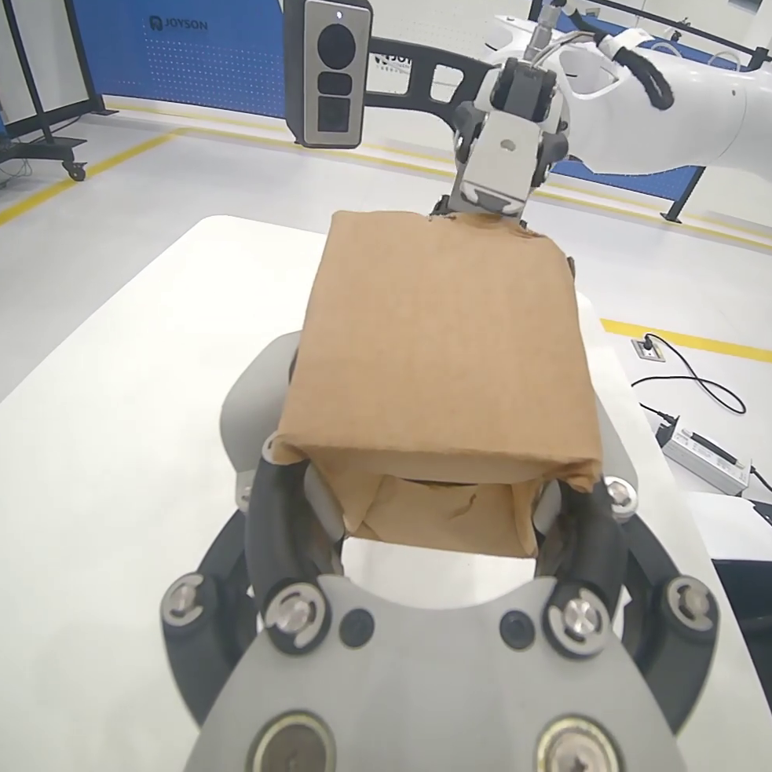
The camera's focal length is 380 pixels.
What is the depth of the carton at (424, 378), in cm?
8.9
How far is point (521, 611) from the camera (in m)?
0.060
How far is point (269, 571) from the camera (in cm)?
6.5
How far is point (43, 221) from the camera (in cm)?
148.9
